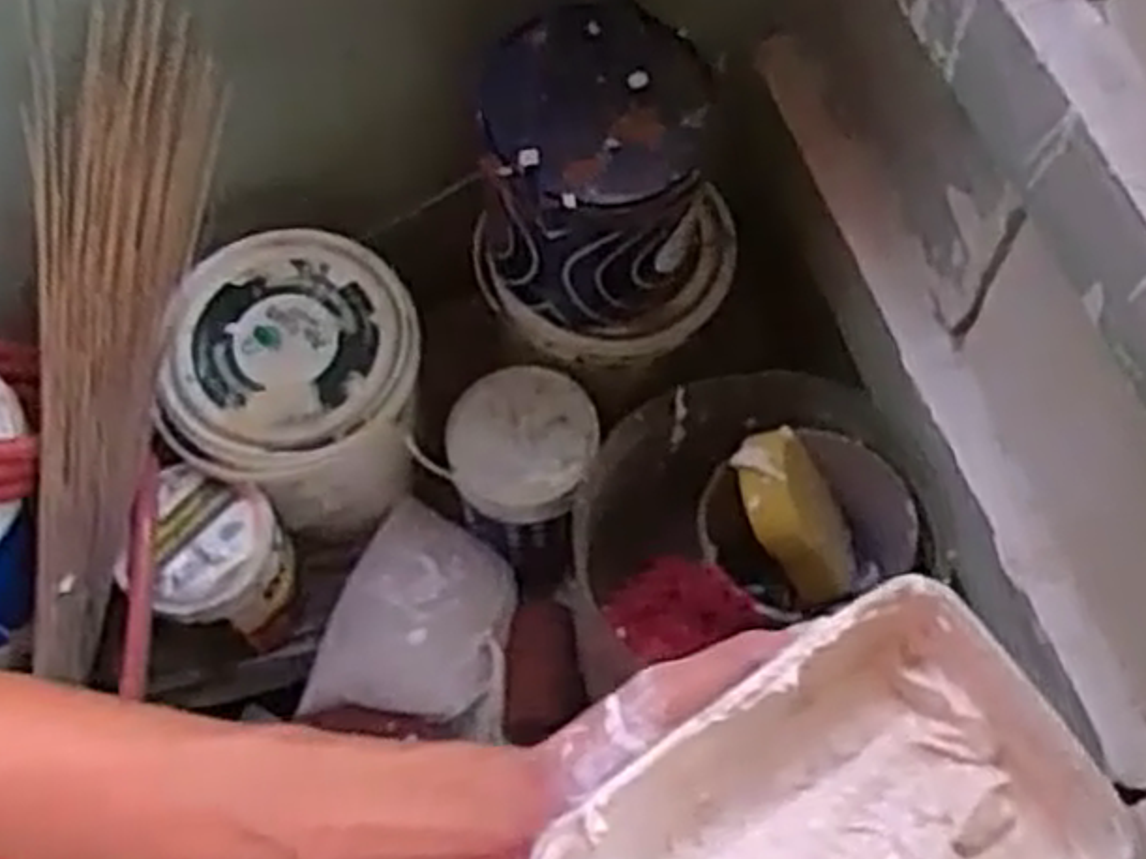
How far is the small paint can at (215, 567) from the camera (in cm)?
93.0
